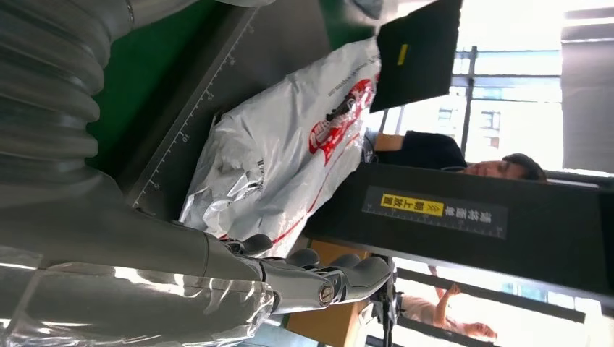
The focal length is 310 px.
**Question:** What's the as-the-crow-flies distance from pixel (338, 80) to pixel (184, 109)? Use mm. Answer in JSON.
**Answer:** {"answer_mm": 177}

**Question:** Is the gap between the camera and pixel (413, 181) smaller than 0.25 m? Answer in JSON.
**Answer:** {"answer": false}

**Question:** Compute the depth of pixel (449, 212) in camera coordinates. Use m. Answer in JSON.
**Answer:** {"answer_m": 0.469}

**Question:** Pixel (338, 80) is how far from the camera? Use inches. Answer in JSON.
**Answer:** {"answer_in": 14.3}

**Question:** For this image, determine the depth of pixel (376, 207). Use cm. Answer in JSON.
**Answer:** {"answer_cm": 51.1}

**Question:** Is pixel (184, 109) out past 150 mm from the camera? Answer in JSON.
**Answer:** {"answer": true}

